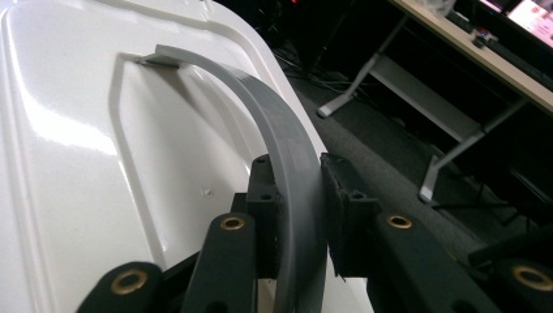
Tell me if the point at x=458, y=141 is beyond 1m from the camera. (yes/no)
yes
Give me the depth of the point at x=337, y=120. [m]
approximately 1.8m
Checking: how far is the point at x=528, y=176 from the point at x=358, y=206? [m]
approximately 1.8m
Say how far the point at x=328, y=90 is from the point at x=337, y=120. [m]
approximately 0.3m
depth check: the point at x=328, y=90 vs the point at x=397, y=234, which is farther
the point at x=328, y=90
